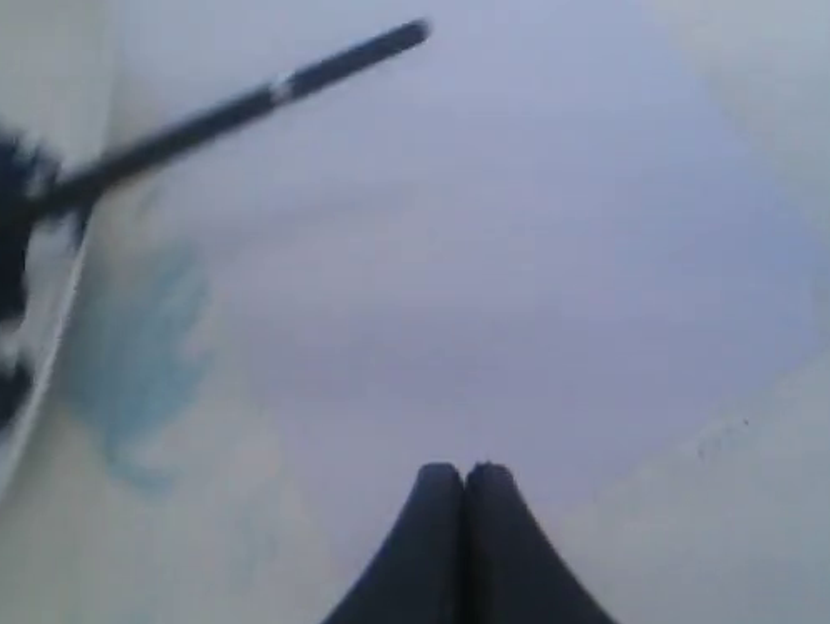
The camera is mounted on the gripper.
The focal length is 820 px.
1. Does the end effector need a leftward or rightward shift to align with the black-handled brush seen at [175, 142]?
left
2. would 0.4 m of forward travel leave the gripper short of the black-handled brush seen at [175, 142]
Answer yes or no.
no
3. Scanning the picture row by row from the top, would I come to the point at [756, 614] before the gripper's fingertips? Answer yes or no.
no
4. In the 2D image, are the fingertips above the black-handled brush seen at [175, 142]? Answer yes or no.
no
